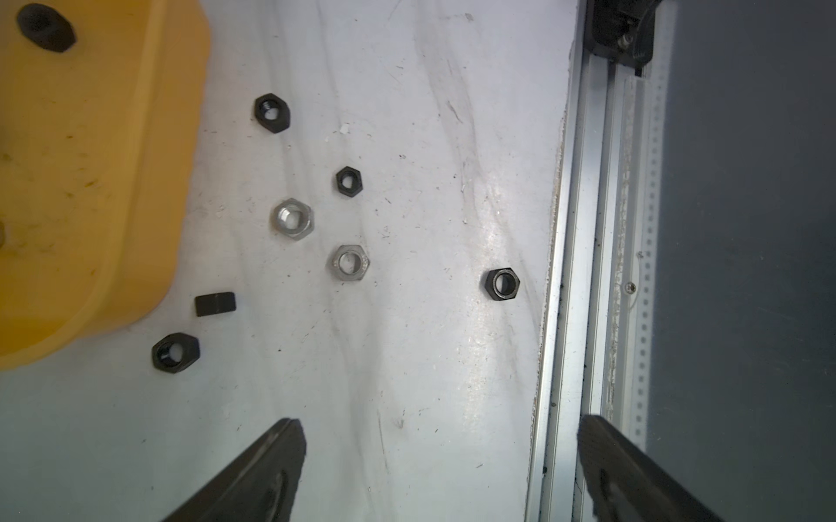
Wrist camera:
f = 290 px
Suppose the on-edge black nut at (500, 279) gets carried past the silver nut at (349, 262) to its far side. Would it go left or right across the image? left
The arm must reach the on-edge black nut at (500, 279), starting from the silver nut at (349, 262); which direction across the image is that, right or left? right
